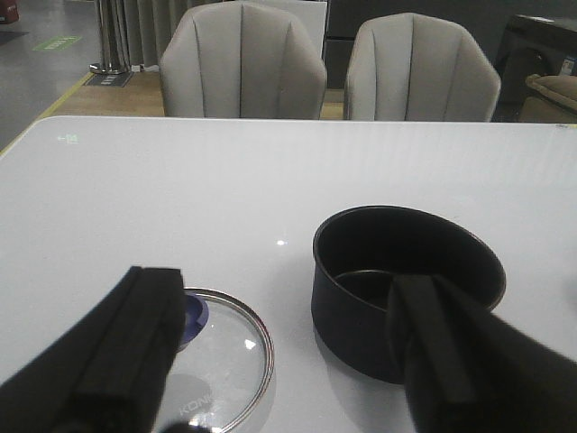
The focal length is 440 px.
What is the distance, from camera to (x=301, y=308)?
45.6 cm

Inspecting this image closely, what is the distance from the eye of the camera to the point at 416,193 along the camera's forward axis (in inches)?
27.26

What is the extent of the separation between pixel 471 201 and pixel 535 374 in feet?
2.160

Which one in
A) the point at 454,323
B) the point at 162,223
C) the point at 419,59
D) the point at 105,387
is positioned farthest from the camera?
the point at 419,59

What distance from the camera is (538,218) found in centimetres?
65.0

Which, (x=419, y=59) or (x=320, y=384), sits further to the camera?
(x=419, y=59)

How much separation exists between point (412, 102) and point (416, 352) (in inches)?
55.87

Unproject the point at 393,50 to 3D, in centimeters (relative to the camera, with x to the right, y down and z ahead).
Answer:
(31.9, -44.6, 136.2)

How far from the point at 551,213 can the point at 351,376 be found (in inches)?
18.00

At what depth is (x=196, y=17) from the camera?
1.278 metres

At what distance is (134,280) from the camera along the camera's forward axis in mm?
97

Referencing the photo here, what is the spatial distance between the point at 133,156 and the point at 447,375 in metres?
0.719

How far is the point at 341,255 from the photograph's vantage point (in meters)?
0.483

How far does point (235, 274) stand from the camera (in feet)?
1.623

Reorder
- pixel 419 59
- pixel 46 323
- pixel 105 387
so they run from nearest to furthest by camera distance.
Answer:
pixel 105 387
pixel 46 323
pixel 419 59

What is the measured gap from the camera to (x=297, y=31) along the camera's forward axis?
4.313 feet

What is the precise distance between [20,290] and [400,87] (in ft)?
3.988

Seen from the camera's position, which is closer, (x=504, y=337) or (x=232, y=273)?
(x=504, y=337)

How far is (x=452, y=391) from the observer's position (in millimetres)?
80

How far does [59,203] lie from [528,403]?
0.637 meters

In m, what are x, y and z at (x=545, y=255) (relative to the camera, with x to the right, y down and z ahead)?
(0.327, 0.075, 0.568)

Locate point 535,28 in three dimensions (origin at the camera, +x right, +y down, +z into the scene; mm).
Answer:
(1131, -771, 2045)

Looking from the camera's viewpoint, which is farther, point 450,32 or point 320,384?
point 450,32
